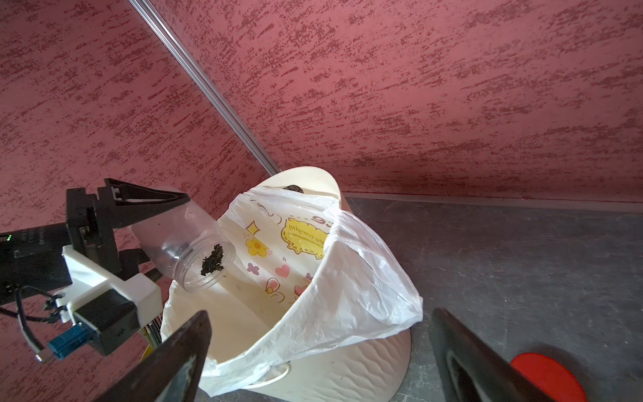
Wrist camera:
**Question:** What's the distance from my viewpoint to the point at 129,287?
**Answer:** 182 mm

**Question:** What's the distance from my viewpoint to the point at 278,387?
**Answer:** 210 mm

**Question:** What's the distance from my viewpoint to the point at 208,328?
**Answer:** 96 mm

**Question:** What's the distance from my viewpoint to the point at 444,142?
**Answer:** 451 mm

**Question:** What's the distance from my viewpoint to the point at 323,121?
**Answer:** 590 mm

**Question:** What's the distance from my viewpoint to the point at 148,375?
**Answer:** 63 mm

